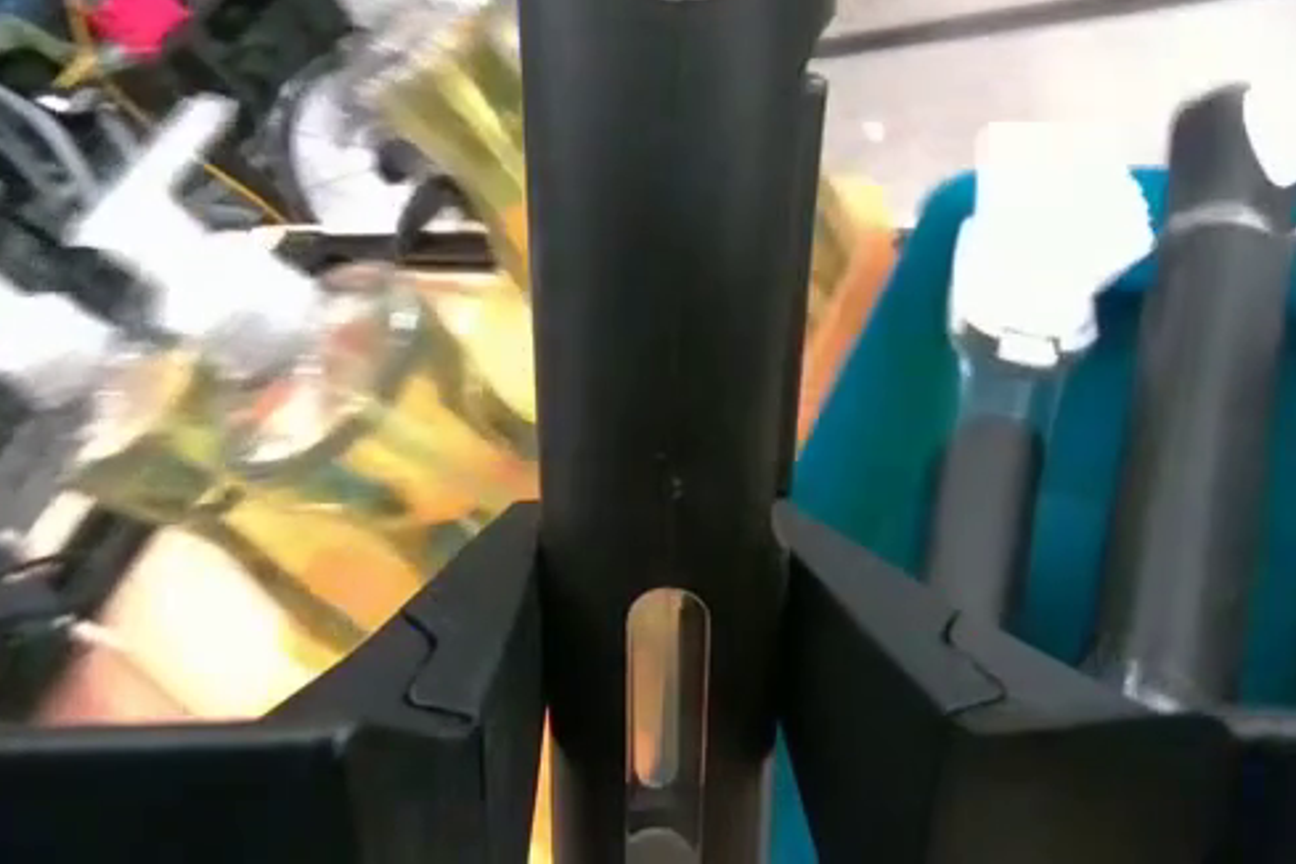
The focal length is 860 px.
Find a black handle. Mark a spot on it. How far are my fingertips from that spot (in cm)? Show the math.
Where the fingertips would meet: pixel (659, 534), depth ≈ 10.9 cm
Black handle: pixel (992, 457), depth ≈ 23.8 cm
Ahead = object depth − fingertip depth = 23.8 − 10.9 = 12.9 cm
Right of the fingertips ≈ 10.6 cm
Down from the fingertips ≈ 0.1 cm
Distance = √(ahead² + right² + down²) = √(12.9² + 10.6² + 0.1²) = 16.7 cm
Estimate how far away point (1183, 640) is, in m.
0.19
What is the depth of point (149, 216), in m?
0.17
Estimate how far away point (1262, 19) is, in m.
1.45
